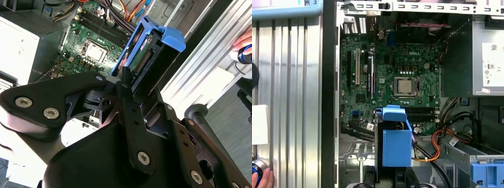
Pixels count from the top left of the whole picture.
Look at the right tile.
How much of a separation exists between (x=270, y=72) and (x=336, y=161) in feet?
1.017

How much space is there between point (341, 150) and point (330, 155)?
2.88 inches

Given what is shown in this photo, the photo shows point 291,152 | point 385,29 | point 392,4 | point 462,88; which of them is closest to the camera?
point 392,4

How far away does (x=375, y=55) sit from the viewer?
465 millimetres

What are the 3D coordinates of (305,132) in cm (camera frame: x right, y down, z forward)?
(-18.2, 9.6, 46.5)

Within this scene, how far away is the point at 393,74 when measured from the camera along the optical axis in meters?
0.462

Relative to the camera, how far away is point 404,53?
466 mm

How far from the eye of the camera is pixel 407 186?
12.0cm

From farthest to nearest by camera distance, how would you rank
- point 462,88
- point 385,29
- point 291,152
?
point 291,152 > point 385,29 > point 462,88

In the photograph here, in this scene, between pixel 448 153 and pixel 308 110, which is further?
pixel 308 110

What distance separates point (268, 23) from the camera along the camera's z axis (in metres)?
0.473

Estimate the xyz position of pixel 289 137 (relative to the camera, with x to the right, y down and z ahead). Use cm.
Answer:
(-21.9, 10.9, 46.1)

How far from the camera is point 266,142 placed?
1.500 ft

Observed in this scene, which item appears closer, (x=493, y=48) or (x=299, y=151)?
(x=493, y=48)

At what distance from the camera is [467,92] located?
1.121 feet

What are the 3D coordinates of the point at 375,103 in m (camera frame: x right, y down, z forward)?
(-0.006, 0.024, 0.456)

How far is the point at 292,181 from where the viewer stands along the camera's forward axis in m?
0.457

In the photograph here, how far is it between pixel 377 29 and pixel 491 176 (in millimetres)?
365

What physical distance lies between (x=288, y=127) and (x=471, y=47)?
446 millimetres

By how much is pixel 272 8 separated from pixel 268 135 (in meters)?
0.306

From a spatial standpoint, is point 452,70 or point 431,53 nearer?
point 452,70

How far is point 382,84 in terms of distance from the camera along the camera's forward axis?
46.0 cm

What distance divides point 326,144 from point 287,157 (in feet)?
0.768
